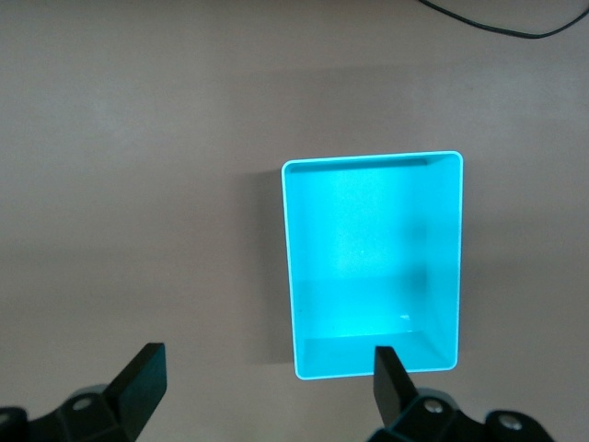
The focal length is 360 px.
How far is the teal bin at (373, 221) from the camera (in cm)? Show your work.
Actual span ≈ 26.2 cm
Edges: (289, 270), (459, 260)
Span in the image = √((459 − 289)² + (270 − 260)²) = 170 px
Distance = focal length × actual span / span in the image = 360 × 26.2 / 170 = 55.5 cm
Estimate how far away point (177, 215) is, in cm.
58.1
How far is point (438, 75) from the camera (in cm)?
55.0
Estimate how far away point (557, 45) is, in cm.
54.6
